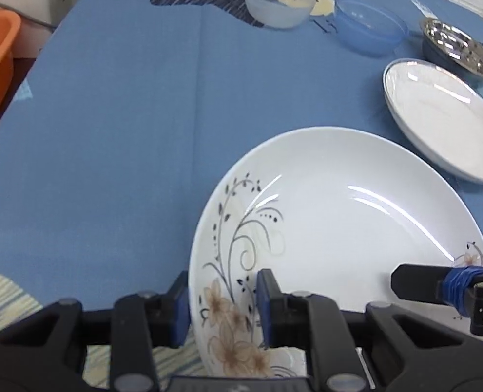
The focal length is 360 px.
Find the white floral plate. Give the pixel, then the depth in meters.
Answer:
[333,235], 0.194 meters

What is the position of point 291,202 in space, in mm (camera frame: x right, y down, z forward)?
(26, 4, 191)

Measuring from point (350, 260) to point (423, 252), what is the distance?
5.0cm

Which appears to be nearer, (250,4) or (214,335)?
(214,335)

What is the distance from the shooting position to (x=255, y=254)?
0.173 meters

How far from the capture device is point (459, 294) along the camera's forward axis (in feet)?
0.465

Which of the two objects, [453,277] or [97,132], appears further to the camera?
[97,132]

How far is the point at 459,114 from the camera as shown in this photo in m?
0.363

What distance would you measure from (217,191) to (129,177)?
0.393 ft

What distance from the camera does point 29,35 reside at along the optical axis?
54.7 centimetres

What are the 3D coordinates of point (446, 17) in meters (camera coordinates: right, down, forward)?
(0.435, -0.377, 0.613)

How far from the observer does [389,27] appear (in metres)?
0.425

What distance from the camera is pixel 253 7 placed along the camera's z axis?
38.7cm

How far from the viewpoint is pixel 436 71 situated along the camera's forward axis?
37.7 cm

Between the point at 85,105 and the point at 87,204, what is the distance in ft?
0.338

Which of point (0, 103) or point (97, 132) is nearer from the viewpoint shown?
point (97, 132)

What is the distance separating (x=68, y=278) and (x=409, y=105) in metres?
0.352

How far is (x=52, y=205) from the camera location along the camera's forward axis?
0.752 feet
